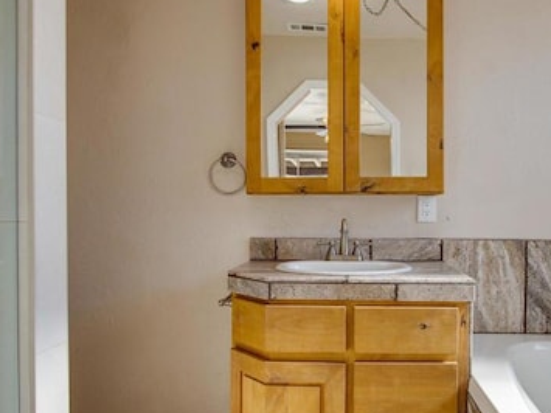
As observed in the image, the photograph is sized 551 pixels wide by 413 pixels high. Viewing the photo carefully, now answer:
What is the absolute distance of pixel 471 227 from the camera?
2.04 metres

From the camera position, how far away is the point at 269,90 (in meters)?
2.11

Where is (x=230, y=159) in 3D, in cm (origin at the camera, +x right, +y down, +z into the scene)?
(-19, -20, 220)

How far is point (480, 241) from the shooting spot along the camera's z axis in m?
2.02

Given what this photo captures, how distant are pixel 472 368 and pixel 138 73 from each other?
5.91 feet

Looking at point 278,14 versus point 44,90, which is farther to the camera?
point 278,14

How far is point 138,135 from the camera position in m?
2.28

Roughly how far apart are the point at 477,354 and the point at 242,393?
83 cm

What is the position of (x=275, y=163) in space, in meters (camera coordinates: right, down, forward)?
(0.01, -0.18, 2.10)

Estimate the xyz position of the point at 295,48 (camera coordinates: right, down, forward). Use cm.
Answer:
(9, -65, 208)

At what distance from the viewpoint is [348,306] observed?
5.28ft

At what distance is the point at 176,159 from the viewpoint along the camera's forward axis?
2250 mm

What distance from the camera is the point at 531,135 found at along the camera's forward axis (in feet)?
6.57

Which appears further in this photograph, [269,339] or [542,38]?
[542,38]

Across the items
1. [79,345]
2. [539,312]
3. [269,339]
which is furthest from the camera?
[79,345]

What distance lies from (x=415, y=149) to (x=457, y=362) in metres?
0.87

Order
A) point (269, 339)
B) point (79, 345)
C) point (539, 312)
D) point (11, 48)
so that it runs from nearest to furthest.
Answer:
point (11, 48), point (269, 339), point (539, 312), point (79, 345)

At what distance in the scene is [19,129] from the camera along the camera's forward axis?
115 cm

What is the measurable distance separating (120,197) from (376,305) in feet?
4.17

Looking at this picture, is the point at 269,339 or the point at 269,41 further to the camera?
the point at 269,41

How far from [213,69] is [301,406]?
56.2 inches

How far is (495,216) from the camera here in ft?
6.64

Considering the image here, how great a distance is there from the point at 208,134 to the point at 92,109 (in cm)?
53
